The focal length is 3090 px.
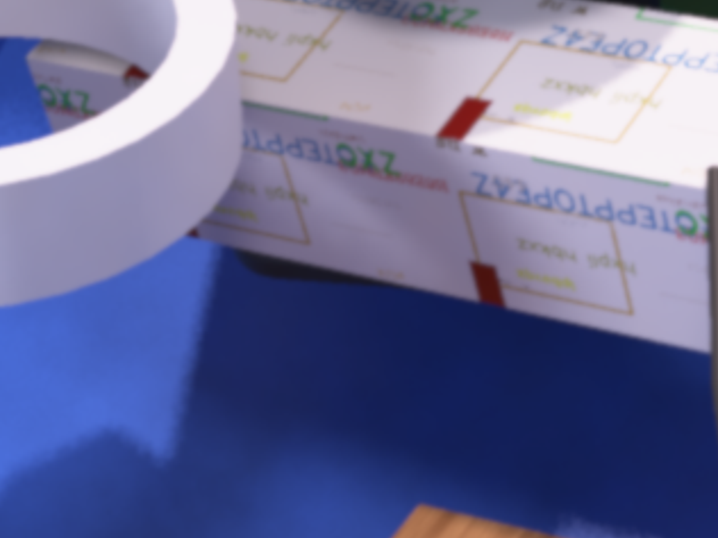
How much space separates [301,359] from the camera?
0.674m

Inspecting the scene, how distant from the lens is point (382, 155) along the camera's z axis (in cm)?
54.5

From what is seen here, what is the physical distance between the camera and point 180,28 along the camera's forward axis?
1.738ft

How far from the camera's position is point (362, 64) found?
554mm

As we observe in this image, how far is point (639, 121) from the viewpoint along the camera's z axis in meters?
0.524
